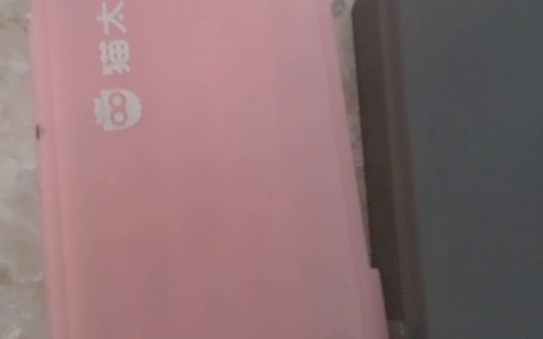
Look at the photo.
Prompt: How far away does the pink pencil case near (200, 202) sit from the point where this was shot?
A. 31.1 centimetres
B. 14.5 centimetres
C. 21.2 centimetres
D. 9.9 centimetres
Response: D

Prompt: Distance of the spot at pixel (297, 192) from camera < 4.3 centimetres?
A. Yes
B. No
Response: B

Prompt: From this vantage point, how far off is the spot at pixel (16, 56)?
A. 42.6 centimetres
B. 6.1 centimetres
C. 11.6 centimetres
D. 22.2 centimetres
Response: C

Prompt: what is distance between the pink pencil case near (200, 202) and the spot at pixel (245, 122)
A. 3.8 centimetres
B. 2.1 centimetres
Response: B

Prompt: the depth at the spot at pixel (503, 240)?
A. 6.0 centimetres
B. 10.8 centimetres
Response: B

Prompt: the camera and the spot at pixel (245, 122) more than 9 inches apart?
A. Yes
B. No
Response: B

